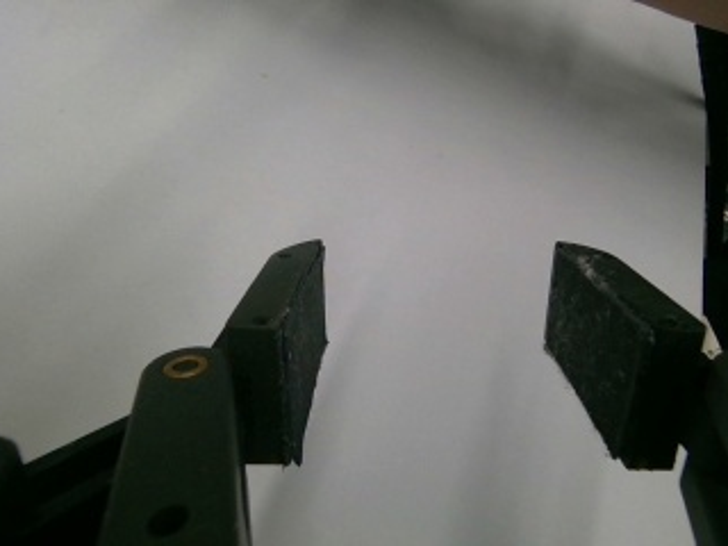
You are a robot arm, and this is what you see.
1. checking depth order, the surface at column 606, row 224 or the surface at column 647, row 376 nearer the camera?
the surface at column 647, row 376
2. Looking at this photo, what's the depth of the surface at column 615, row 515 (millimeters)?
approx. 169 millimeters
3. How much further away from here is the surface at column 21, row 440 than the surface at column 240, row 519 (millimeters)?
approx. 85 millimeters
